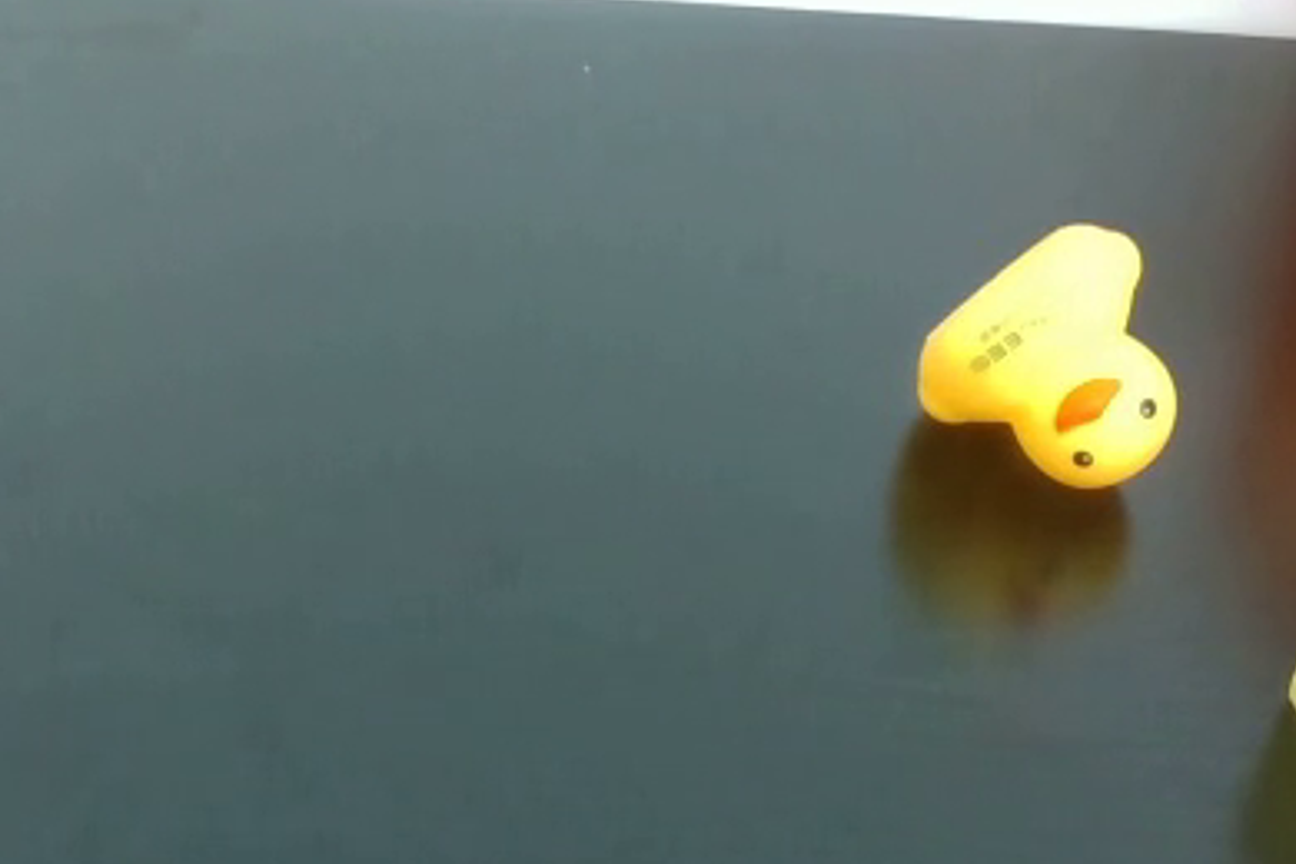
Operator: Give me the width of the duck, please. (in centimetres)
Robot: 4.3
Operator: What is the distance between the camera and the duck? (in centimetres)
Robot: 37.8
